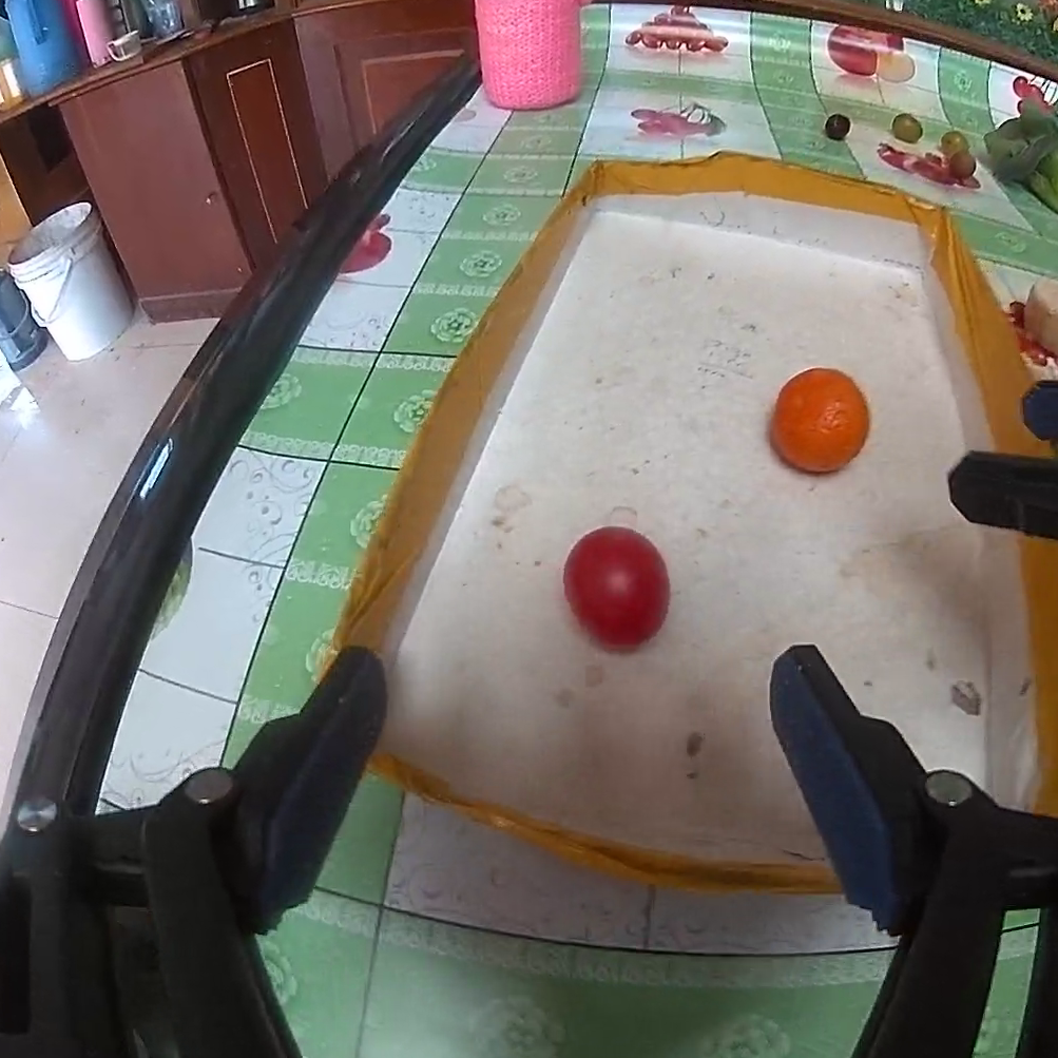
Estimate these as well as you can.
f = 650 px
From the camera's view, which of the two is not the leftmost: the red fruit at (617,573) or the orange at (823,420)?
the orange
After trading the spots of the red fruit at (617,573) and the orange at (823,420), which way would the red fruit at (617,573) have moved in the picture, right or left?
right
